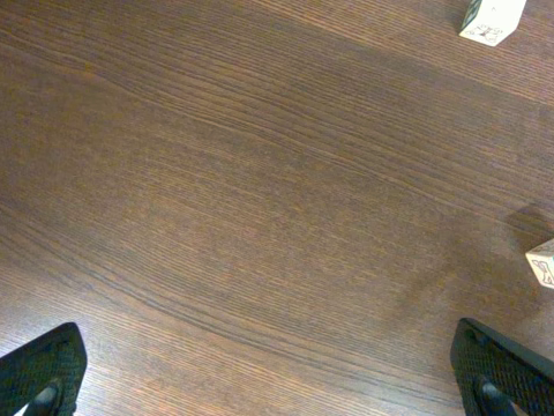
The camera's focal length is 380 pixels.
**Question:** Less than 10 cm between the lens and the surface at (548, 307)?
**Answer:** No

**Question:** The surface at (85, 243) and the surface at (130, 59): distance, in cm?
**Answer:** 16.1

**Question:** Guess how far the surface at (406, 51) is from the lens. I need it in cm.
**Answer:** 31.2

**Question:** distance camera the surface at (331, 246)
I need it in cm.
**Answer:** 30.8

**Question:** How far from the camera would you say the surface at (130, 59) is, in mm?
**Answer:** 318

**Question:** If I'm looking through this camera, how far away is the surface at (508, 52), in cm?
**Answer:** 31.1

